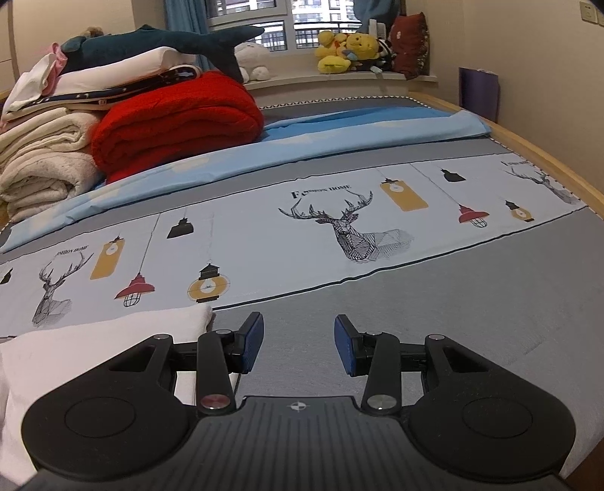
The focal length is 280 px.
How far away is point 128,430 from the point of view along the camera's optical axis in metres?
0.04

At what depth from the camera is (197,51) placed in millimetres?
758

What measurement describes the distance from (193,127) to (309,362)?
74.7cm

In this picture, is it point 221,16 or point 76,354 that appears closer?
point 76,354

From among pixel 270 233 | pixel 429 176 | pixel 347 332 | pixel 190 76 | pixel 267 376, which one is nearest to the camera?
pixel 347 332

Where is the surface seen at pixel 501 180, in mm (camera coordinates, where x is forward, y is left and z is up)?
(546, -493, 179)

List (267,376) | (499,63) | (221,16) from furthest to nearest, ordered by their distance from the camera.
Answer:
1. (221,16)
2. (499,63)
3. (267,376)

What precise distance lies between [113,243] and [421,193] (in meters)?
0.66

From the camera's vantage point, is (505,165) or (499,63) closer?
(505,165)

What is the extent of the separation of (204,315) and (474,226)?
1.498ft

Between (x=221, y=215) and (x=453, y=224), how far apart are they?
0.43 metres

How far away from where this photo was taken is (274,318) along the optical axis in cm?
34.1

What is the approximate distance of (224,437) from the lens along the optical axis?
0.05m

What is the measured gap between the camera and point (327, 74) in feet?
3.82

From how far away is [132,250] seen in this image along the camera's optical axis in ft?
1.59

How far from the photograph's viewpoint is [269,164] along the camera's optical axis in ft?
2.25

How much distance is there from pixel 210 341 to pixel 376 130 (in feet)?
2.67

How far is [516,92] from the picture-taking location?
0.86 metres

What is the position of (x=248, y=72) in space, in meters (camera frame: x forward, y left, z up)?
(1.138, 0.246, 0.867)

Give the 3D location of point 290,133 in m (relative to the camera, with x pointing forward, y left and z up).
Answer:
(0.871, 0.030, 0.393)

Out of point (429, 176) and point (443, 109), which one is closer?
point (429, 176)

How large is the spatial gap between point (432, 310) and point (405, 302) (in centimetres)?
3.6

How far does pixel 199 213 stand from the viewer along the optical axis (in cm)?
55.6
